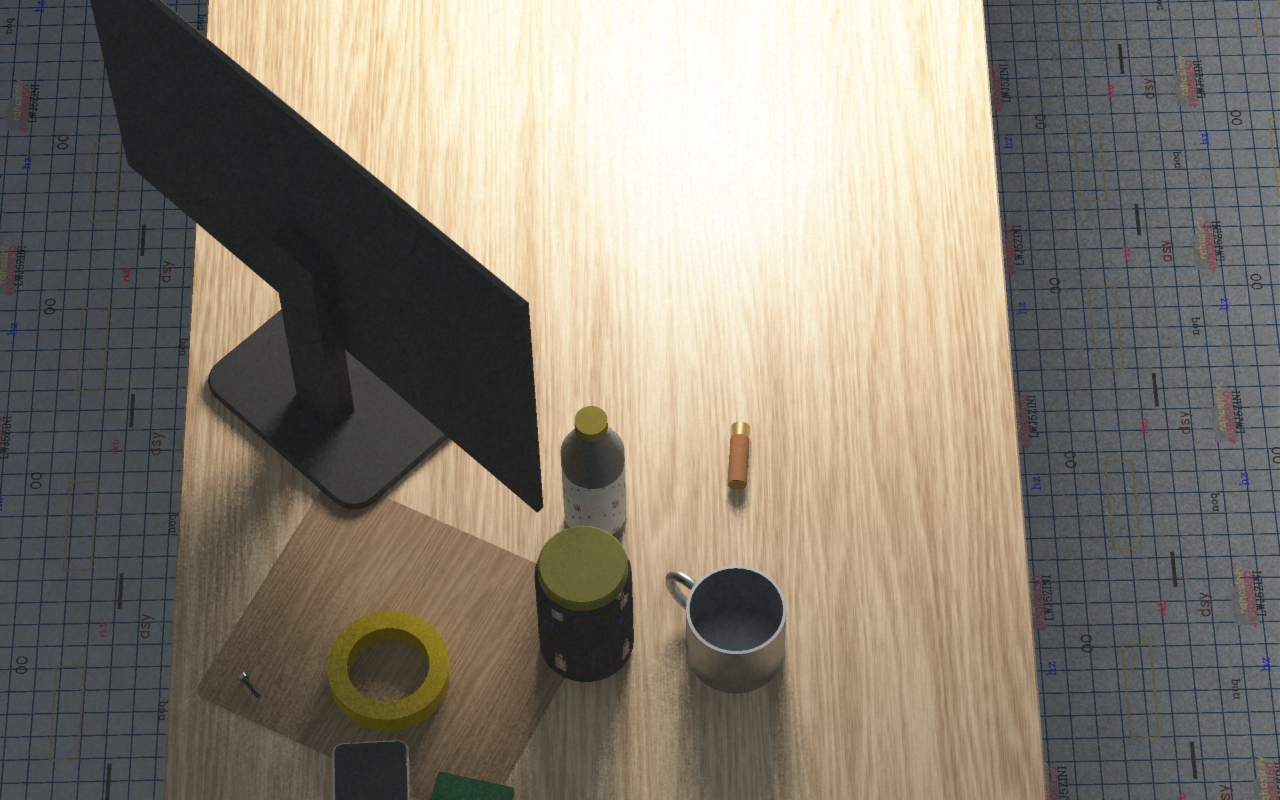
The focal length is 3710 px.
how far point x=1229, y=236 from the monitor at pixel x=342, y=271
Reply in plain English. ~5.3 ft
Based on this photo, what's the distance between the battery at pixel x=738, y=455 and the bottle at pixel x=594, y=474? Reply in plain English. About 0.6 ft.
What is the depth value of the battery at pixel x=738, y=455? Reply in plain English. Around 11.5 ft.
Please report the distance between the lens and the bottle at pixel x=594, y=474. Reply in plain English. 11.1 ft from the camera.
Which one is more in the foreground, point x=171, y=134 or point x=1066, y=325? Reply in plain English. Going with point x=171, y=134.
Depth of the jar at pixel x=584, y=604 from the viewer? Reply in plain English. That's 10.8 ft.
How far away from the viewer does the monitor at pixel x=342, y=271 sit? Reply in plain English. 10.9 ft.
